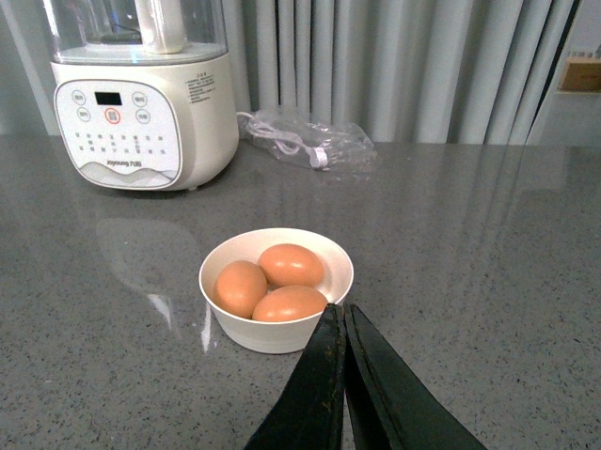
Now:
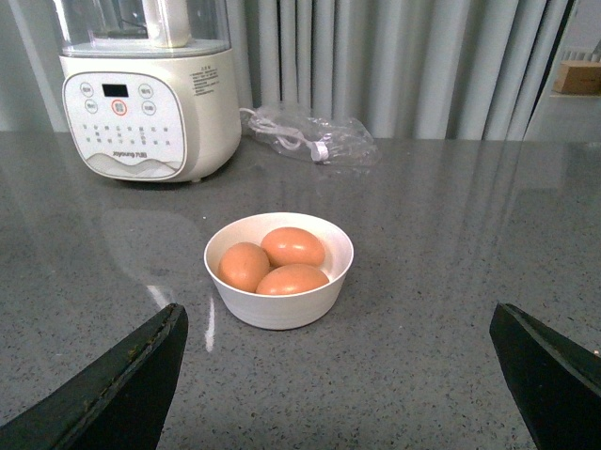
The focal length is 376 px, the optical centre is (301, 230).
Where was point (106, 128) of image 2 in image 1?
[100, 136]
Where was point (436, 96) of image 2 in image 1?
[438, 99]
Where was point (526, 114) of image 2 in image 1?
[529, 117]
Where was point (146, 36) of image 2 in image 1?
[140, 41]
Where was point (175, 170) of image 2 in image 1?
[170, 179]
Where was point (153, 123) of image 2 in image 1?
[148, 132]
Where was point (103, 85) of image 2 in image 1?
[96, 93]
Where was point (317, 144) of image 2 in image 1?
[316, 150]
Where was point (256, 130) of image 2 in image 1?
[254, 134]
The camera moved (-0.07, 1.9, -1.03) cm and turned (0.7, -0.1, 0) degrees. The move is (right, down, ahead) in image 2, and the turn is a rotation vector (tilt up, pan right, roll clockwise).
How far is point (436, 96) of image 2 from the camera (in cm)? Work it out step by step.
In image 1: (438, 99)
Lens distortion: small
Corrected for the turn = (438, 99) rotated by (-0.7, 0.1, 0) degrees = (438, 104)
Shift in y = 104 - 96 = 8 px, too small to triangulate
Depth by eye: about 69.3 cm
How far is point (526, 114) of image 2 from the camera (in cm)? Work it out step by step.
In image 1: (529, 117)
Lens distortion: small
Corrected for the turn = (529, 117) rotated by (-0.7, 0.1, 0) degrees = (529, 122)
Shift in y = 122 - 114 = 8 px, too small to triangulate
Depth by eye: about 69.0 cm
